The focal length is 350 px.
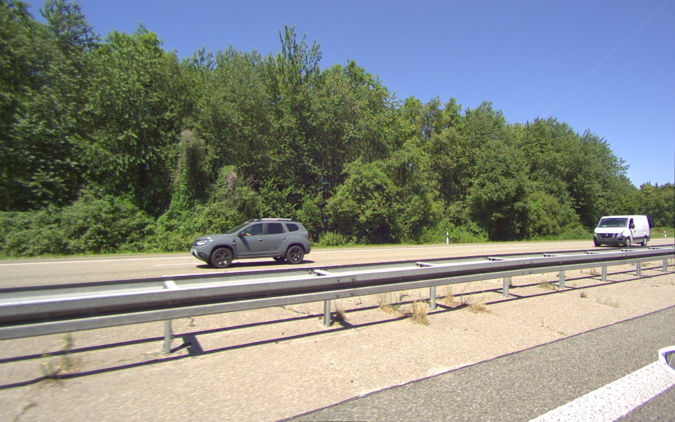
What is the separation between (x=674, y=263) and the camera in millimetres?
12398

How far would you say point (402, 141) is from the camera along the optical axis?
141 ft

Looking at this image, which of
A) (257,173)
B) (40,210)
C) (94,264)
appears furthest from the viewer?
(257,173)

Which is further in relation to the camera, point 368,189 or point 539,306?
point 368,189

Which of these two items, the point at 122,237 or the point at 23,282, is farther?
the point at 122,237

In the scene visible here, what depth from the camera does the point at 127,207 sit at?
909 inches

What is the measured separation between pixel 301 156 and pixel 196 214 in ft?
31.9

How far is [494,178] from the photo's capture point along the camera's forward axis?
40490 mm

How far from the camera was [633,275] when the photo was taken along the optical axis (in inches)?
379

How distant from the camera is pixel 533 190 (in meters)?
44.8

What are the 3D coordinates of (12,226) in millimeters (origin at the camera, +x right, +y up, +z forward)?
(-19148, -706, 20236)

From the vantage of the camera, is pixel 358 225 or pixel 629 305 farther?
pixel 358 225

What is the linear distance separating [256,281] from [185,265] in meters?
8.67

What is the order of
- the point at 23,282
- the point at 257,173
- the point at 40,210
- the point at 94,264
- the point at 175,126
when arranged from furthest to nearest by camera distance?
1. the point at 257,173
2. the point at 175,126
3. the point at 40,210
4. the point at 94,264
5. the point at 23,282

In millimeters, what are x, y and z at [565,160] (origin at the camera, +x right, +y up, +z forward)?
(35102, 7845, 53845)

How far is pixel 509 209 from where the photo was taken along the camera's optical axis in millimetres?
41239

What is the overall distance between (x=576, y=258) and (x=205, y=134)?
28.0m

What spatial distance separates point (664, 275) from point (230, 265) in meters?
13.1

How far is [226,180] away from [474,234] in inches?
1151

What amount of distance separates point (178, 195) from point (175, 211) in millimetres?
1125

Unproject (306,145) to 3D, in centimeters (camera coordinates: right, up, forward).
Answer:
(-294, 571, 3038)

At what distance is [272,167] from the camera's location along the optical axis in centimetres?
2939

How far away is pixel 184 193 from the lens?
82.0 feet
